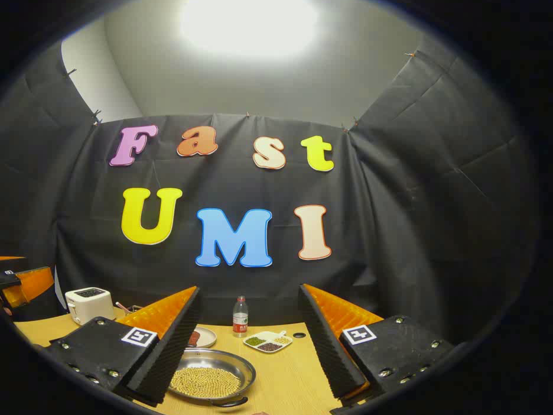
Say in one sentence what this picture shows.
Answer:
A gripper's two jaws reach over a wooden table holding a metal pan of yellowish beans, a bottle and a few other items, in front of a black backdrop with colourful letters.
How far back from the lens is point 212,283? In m, please. Tell me briefly.
Answer:
0.76 m from the camera.
distance camera point 278,152
In m, please. Answer in a sentence.
Answer:
It's 1.05 m away.
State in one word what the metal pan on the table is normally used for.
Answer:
Cooking
which of point 107,242 and point 282,106 does the camera see from farther away
Answer in a sentence.
Answer:
That would be point 282,106.
How much farther than the bottle at pixel 240,317 is point 113,147 from the camera? In m, please. Tell me briefly.
Answer:
0.16 m farther.
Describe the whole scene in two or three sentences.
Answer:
A fisheye view looks past two black and orange jaws with square markers toward a light wooden table. On the table are a metal pan full of small yellowish pieces, a clear bottle with a red label, a divided white dish and a white appliance. Behind it hangs a black sheet with large colourful letters spelling "Fast UMI", under a bright ceiling light.
